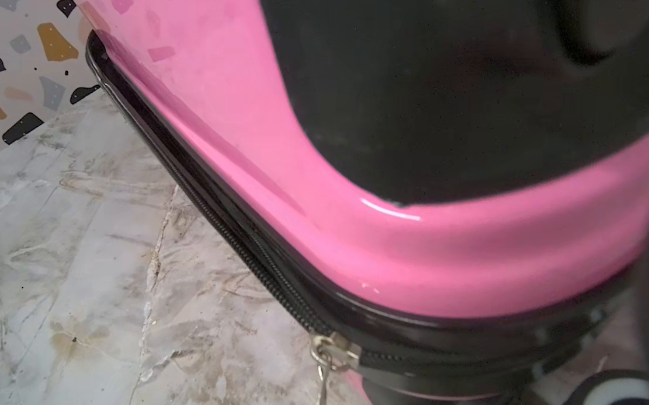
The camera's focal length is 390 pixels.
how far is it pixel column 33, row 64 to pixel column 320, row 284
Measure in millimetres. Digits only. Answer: 653
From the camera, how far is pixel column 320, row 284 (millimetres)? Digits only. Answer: 99
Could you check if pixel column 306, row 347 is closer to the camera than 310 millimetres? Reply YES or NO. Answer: YES.
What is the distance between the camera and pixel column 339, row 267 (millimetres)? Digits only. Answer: 93
